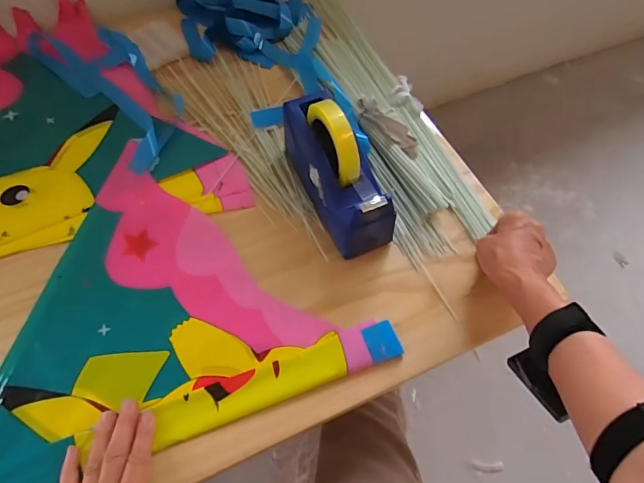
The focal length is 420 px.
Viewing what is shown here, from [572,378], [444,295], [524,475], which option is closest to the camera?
[572,378]

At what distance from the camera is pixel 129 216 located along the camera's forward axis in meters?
0.556

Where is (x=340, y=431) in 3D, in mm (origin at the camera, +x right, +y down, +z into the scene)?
(24, 250, 552)

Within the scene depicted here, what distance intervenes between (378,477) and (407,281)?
225mm

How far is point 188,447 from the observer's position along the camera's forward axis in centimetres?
42.6

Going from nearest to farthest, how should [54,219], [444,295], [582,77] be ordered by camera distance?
[444,295]
[54,219]
[582,77]

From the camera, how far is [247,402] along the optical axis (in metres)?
0.450

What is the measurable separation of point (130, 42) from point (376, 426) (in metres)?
0.704

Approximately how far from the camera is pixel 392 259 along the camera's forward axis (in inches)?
21.10

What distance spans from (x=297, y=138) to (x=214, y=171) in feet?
0.451

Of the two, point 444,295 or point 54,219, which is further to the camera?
point 54,219

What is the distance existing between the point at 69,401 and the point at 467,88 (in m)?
1.382

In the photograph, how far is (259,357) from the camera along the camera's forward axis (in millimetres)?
472

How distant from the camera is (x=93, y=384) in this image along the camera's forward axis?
45.7 cm

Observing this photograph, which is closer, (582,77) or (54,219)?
(54,219)

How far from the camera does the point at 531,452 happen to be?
0.839 metres

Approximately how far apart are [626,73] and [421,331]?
1446 millimetres

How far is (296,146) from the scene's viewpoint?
0.552 m

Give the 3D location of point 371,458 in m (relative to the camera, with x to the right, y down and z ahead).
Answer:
(0.059, 0.259, 0.501)

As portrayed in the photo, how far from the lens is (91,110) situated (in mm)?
643

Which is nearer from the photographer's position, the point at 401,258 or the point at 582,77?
the point at 401,258

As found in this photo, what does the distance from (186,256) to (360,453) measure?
0.325 m

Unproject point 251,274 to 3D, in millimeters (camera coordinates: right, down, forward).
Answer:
(-89, 41, 526)
